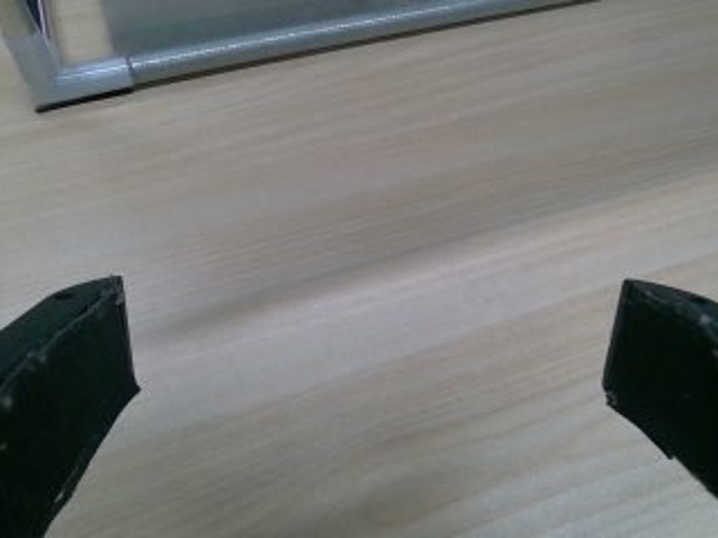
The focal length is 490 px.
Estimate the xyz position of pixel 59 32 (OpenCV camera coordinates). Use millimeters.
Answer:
(-124, -98, 191)

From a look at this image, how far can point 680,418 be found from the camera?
0.258ft

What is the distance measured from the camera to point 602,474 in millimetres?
134

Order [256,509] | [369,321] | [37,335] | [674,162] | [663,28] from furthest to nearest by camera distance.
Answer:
[663,28], [674,162], [369,321], [256,509], [37,335]

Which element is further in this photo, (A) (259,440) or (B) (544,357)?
(B) (544,357)

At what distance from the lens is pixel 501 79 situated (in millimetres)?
209

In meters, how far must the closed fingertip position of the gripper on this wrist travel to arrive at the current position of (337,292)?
0.037

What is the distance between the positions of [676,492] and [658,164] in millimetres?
121

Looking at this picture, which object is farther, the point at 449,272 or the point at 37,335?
the point at 449,272

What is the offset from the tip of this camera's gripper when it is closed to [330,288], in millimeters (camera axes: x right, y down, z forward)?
(-10, -2, 37)

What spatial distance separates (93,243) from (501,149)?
0.488ft

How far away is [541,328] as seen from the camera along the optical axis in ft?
0.504

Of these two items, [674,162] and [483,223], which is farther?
[674,162]

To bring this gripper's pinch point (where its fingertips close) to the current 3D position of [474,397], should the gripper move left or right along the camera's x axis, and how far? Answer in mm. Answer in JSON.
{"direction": "right", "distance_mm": 31}

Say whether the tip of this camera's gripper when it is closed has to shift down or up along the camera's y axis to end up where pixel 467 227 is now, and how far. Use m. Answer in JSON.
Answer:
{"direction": "up", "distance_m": 0.022}

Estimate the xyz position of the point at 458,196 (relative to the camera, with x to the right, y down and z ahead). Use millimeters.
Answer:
(35, -26, 176)

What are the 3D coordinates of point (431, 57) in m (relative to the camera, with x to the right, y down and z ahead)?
(0.031, -0.091, 0.211)

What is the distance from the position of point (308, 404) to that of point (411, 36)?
16.7cm

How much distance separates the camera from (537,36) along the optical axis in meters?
0.227

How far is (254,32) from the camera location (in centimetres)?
19.3

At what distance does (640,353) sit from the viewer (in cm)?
8.5

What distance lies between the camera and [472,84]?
0.206m

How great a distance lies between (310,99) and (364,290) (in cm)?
8.5

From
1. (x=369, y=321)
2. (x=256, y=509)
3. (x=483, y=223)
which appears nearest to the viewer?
(x=256, y=509)

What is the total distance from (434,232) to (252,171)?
6.6cm

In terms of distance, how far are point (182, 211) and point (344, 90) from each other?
8.3 cm

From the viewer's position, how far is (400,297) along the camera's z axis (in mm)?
153
